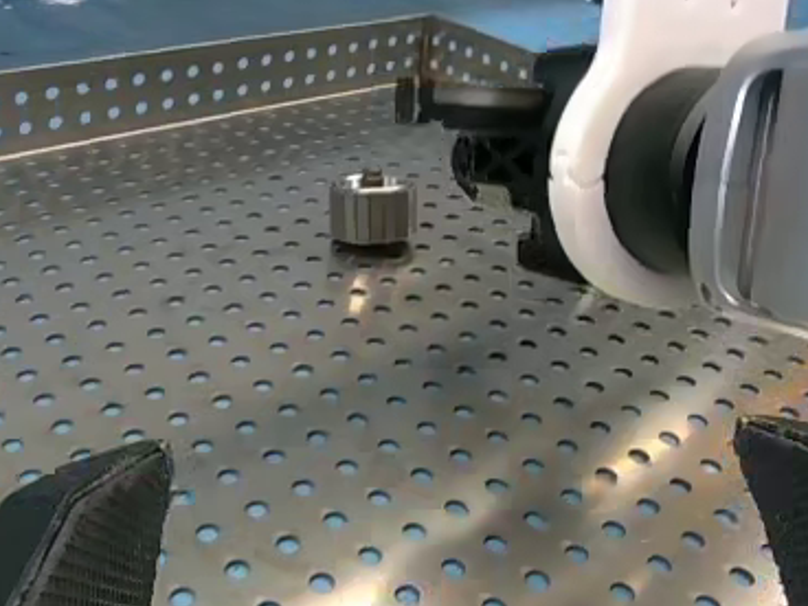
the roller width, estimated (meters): 0.034
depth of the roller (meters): 0.351
